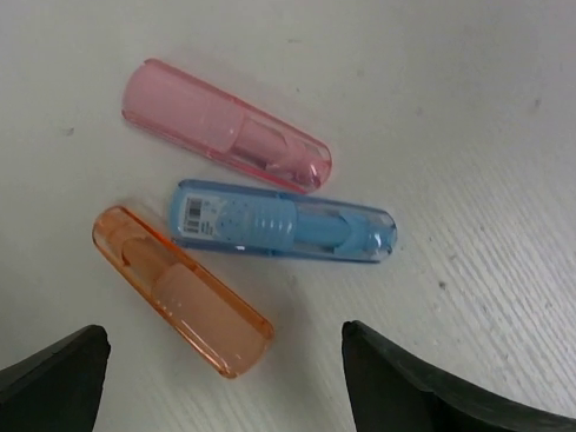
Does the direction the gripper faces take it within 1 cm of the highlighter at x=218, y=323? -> No.
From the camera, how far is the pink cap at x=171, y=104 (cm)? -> 17.5 cm.
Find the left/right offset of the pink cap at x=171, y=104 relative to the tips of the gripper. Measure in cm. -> Left by 2.0 cm.
